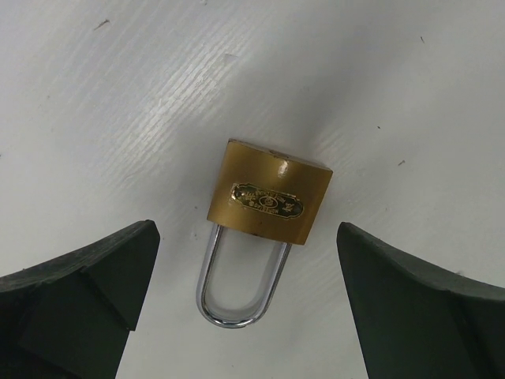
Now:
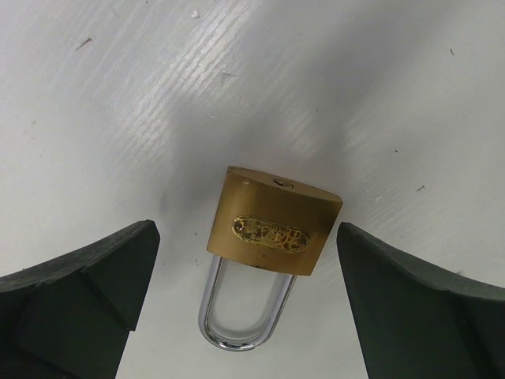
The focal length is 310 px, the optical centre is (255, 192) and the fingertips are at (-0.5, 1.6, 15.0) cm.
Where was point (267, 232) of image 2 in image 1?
[264, 199]
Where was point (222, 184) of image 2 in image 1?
[222, 153]
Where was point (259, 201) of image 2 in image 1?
[258, 169]
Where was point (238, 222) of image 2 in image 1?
[238, 189]
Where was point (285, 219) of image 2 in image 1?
[280, 186]
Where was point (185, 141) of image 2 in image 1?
[189, 117]
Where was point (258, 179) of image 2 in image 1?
[256, 148]
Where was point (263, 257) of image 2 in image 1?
[261, 224]
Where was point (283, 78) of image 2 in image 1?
[280, 59]
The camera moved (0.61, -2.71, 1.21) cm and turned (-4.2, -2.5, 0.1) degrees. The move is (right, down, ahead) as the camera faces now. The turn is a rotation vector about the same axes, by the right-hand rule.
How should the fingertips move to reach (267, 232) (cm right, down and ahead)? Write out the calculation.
Same point in image 1: (264, 199)
Lens distortion: small
Corrected for the turn = (264, 199) rotated by (4.2, 2.5, -0.1) degrees = (278, 176)
Parallax in y = 176 - 232 = -56 px
Pixels from centre = 176 - 192 = -16 px
Depth = (focal length * move down - pixels from centre * move ahead) / parallax = (310 * (-2.71) - (-16) * 1.21) / (-56) = (-840.1 - (-19.36)) / (-56) = -820.74 / (-56) = 14.7 cm
Right of the camera = (x - centre x) * depth / focal length = (267 - 255) * 14.7 / 310 = 0.6 cm
Down from the camera = (y - centre y) * depth / focal length = (232 - 192) * 14.7 / 310 = 1.9 cm
From the fingertips = (right, down, depth) - fingertips = (0.6, 1.9, 14.7) - (-0.5, 1.6, 15.0) = (1.1, 0.3, -0.3) cm
Between the fingers? yes
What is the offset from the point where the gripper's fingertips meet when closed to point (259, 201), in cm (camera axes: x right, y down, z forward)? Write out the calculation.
Same point in image 1: (258, 169)
Lens distortion: small
Corrected for the turn = (258, 169) rotated by (4.2, 2.5, -0.1) degrees = (272, 146)
Parallax in y = 146 - 201 = -55 px
Pixels from centre = 146 - 192 = -46 px
Depth = (focal length * move down - pixels from centre * move ahead) / parallax = (310 * (-2.71) - (-46) * 1.21) / (-55) = (-840.1 - (-55.66)) / (-55) = -784.44 / (-55) = 14.3 cm
Right of the camera = (x - centre x) * depth / focal length = (259 - 255) * 14.3 / 310 = 0.2 cm
Down from the camera = (y - centre y) * depth / focal length = (201 - 192) * 14.3 / 310 = 0.4 cm
From the fingertips = (right, down, depth) - fingertips = (0.2, 0.4, 14.3) - (-0.5, 1.6, 15.0) = (0.7, -1.2, -0.7) cm
Between the fingers? maybe
